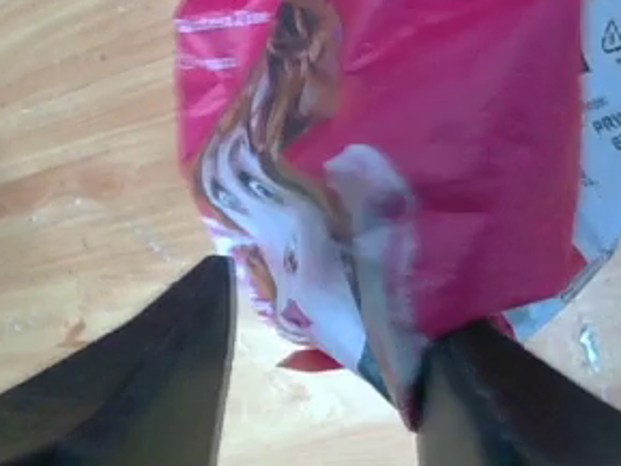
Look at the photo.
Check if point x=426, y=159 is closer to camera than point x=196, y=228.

Yes.

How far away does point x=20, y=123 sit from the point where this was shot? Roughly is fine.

Roughly 33 centimetres.

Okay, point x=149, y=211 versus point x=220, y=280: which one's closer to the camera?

Point x=220, y=280.

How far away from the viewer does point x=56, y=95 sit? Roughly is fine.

Roughly 32 centimetres.

